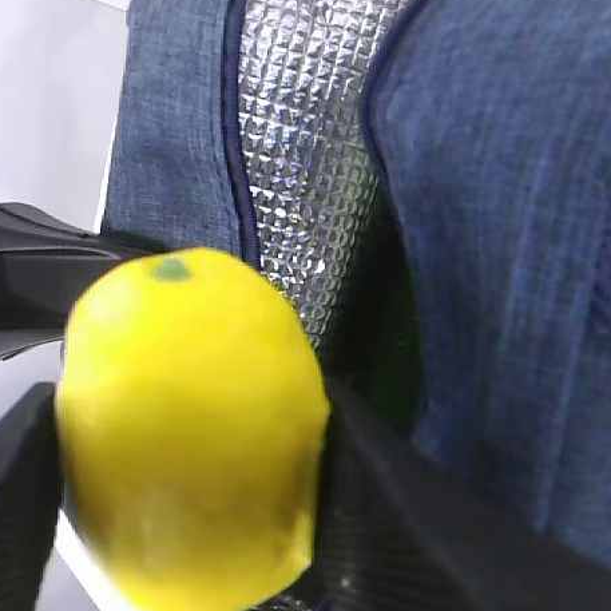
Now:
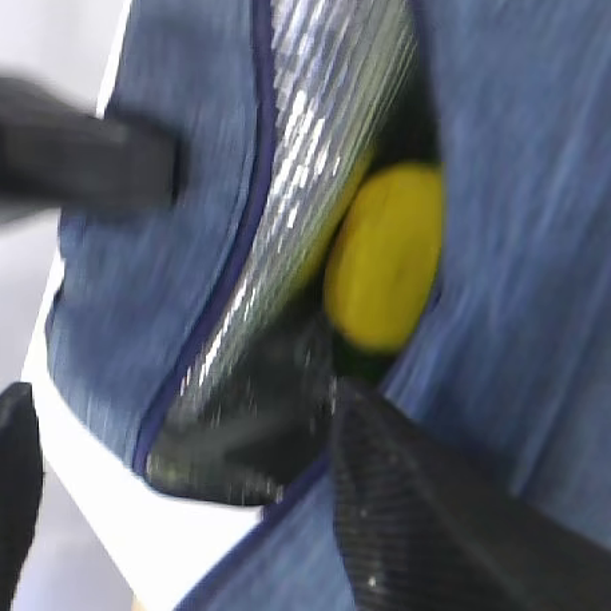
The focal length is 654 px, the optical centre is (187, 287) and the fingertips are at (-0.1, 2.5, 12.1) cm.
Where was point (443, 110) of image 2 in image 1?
[405, 229]
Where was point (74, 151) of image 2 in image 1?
[70, 274]
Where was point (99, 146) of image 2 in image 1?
[94, 266]
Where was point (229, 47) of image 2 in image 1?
[207, 168]
